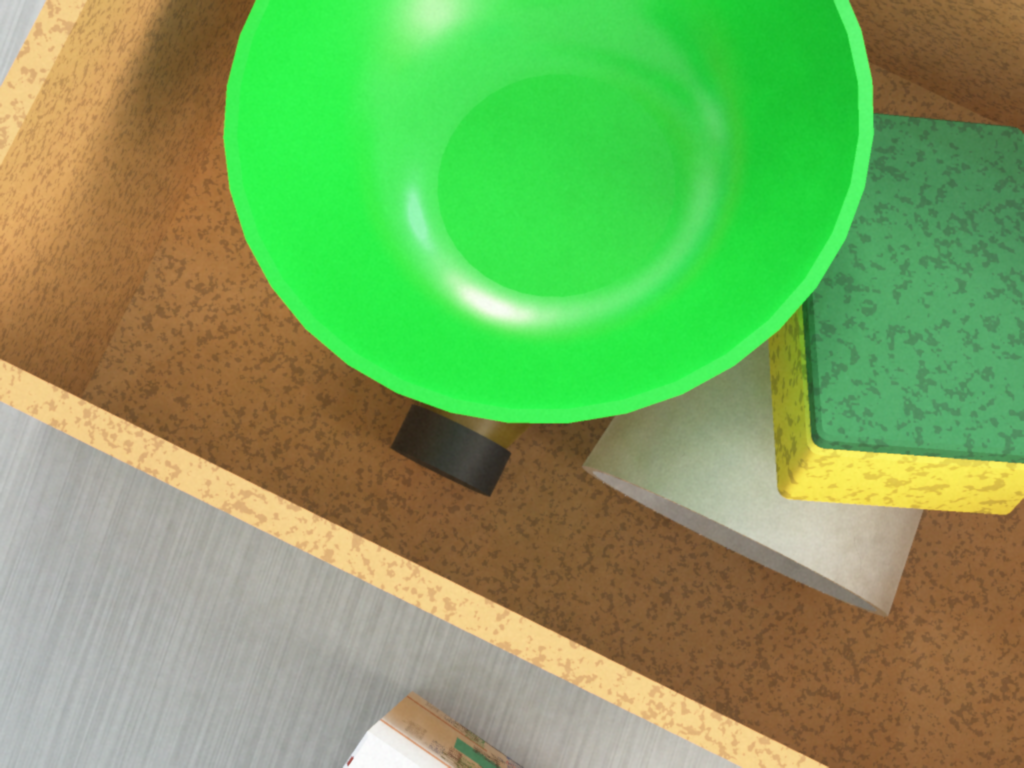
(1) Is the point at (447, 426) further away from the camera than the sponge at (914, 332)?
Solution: yes
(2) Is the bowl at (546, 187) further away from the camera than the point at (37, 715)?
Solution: no
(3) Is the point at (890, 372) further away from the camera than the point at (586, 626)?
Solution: no
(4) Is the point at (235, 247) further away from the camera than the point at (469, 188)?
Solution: yes
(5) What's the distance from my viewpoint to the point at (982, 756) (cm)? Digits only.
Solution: 59.2
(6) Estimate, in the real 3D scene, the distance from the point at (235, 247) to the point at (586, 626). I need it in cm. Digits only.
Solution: 14.5
